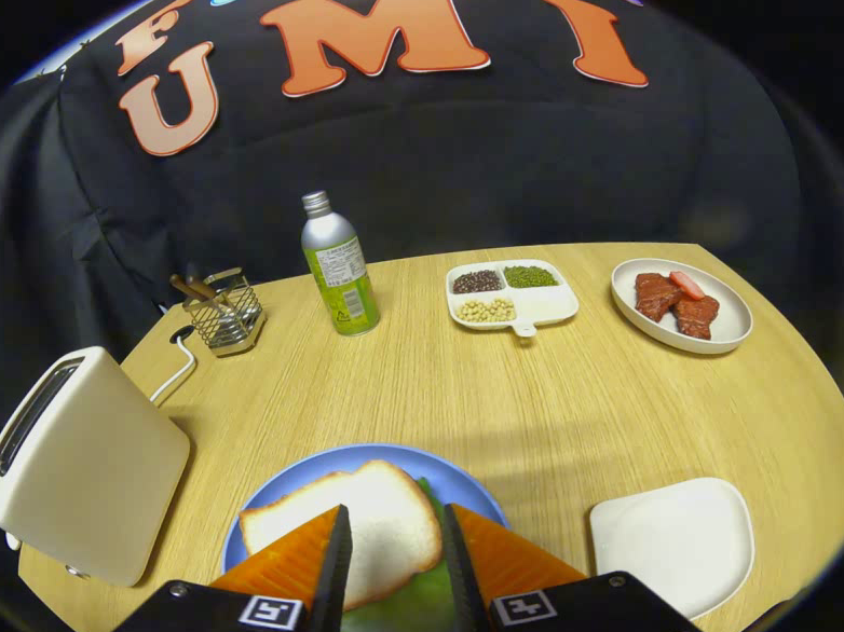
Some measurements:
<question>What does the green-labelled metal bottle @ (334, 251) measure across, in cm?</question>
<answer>~6.3 cm</answer>
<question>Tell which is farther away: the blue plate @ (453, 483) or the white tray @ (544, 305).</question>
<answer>the white tray</answer>
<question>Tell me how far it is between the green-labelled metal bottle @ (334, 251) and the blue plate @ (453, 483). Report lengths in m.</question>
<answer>~0.296 m</answer>
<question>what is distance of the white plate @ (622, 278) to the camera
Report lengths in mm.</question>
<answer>~411 mm</answer>
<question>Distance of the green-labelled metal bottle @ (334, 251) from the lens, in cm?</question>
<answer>~36.9 cm</answer>
